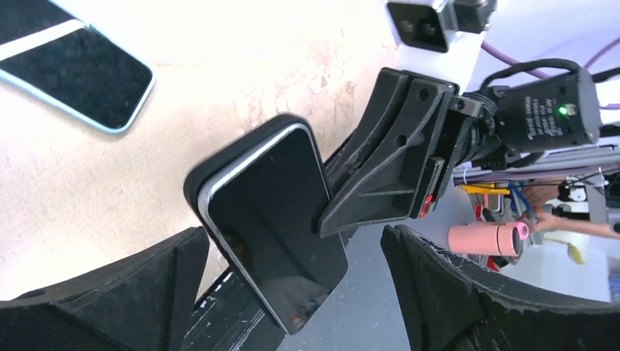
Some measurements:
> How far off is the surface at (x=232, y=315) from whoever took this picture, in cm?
33.5
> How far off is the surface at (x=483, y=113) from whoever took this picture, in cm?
24.5
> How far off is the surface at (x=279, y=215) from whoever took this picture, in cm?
17.6
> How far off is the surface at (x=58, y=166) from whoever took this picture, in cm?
24.5
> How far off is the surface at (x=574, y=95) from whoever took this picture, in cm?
21.0
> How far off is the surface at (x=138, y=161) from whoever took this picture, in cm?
28.7
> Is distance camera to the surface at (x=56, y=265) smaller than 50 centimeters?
yes
